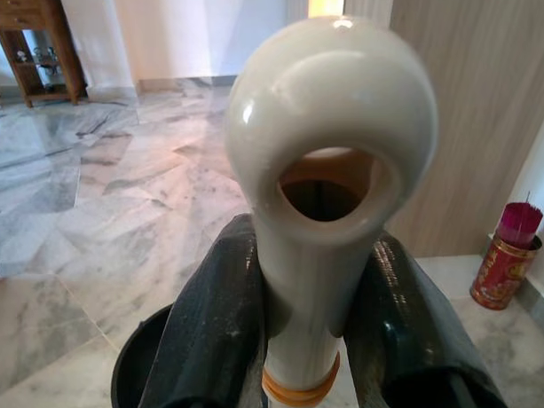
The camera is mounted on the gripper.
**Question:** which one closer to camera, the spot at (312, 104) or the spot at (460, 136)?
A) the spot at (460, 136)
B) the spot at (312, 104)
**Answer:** B

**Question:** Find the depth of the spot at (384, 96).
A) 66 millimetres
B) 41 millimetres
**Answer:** A

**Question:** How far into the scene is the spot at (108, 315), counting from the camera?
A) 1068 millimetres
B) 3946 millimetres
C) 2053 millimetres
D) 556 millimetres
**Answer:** A

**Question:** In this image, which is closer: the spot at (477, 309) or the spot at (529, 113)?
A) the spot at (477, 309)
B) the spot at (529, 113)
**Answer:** B

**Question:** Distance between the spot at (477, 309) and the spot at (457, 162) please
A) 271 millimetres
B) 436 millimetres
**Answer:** B

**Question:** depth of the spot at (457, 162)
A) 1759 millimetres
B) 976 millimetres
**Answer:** B

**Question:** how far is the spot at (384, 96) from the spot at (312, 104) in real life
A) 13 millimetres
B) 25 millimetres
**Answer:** A

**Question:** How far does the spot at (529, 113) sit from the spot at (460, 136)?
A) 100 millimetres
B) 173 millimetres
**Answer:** B

